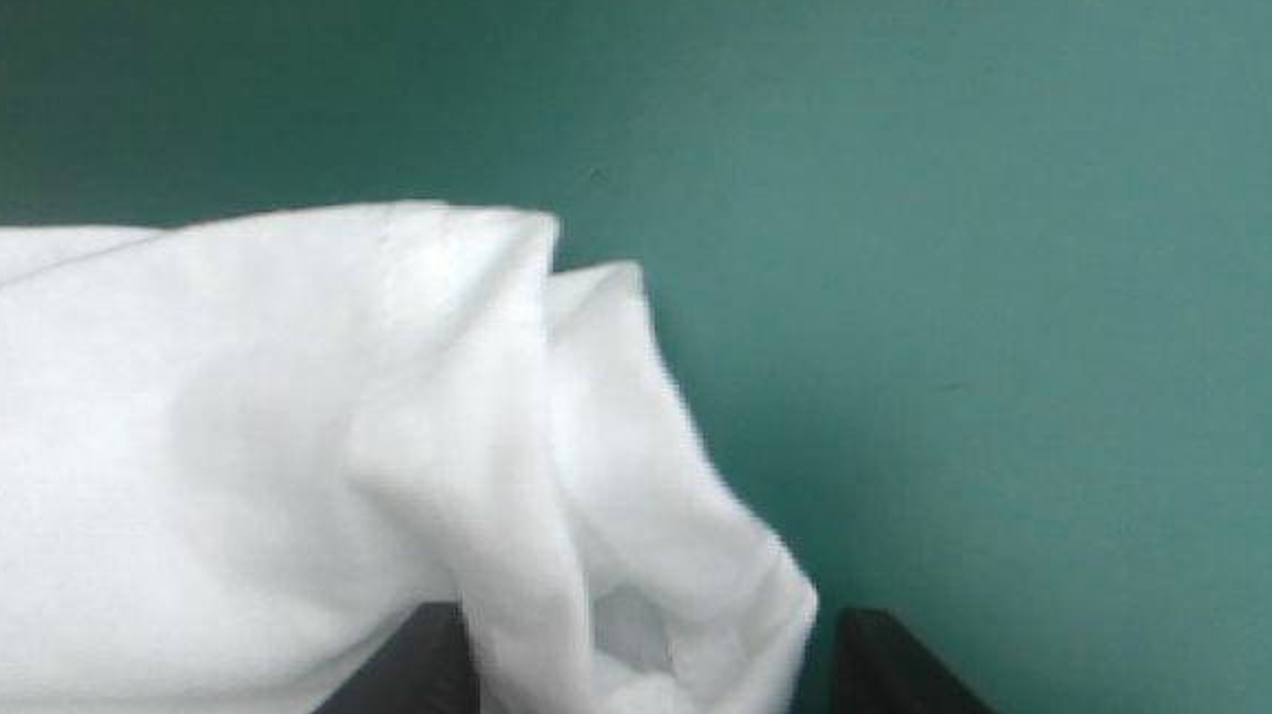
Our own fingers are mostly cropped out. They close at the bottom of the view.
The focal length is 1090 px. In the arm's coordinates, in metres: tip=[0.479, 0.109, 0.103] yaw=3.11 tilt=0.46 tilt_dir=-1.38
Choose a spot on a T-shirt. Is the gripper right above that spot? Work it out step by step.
T-shirt: pixel (644, 651)
Going straight down, the gripper lands at: (657, 676)
Gap right in the image ≈ -0.002 m
Gap up in the image ≈ 0.003 m
Image right, in the arm's axes = (cos(yaw), sin(yaw)) = (cos(3.11), sin(3.11)) = (-1.000, 0.032)
Image up, in the arm's axes = (-sin(yaw), cos(yaw)) = (-0.032, -1.000)
Move = gap right × image right + gap up × image up = -0.002 × (-1.000, 0.032) + 0.003 × (-0.032, -1.000) = (0.002, -0.003) m
New position = tip + move = (0.479, 0.109) + (0.002, -0.003) = (0.481, 0.106) m
Length of the move = √(0.002² + (-0.003)²) = 0.004 m
Lined up (within 0.02 m)? 0.004 < 0.02, so yes
